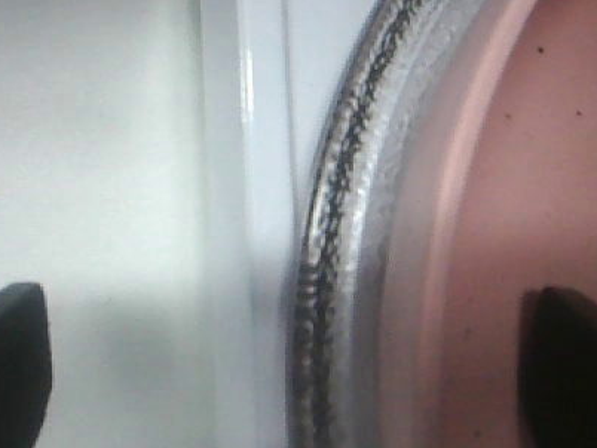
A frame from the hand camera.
Question: what depth is the spot at pixel (480, 232) at
In cm, please. Number only.
Answer: 12.6

Question: Looking at this photo, what's the depth of the spot at pixel (328, 236), in cm? Number only.
Answer: 11.8

Question: Pick the nearer of the spot at pixel (207, 290) and the spot at pixel (544, 122).
Answer: spot at pixel (544, 122)

Question: Compute the norm of the vector from the spot at pixel (499, 282) to the spot at pixel (492, 438). In cm, please. Number only.
Answer: 2.5

